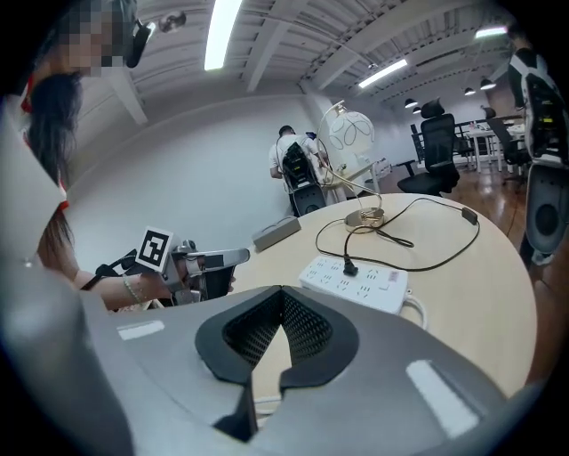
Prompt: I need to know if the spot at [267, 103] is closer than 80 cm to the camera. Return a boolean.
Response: False

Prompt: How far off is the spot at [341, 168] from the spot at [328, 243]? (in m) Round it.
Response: 1.68 m

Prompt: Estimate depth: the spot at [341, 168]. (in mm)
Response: 1730 mm

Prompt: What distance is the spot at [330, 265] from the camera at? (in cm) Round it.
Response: 30 cm

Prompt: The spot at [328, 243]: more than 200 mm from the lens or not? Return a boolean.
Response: True

